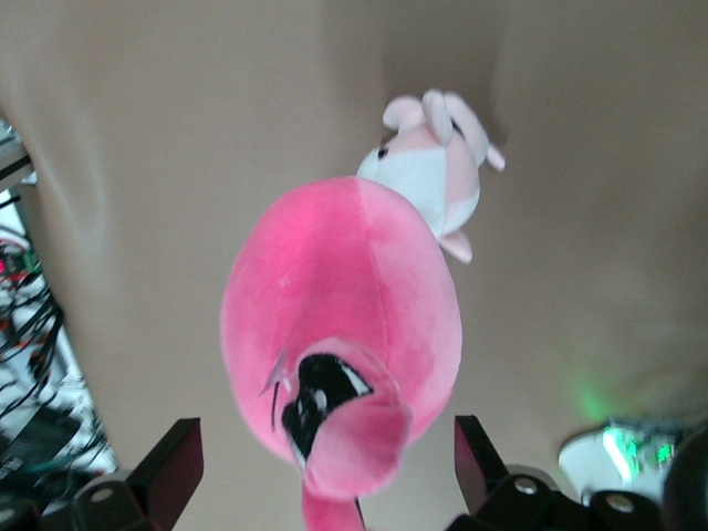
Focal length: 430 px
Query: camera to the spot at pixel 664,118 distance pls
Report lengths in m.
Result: 0.489
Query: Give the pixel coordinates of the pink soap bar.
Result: Not in frame.
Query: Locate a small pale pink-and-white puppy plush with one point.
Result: 436,166
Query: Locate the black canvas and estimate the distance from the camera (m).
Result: Not in frame.
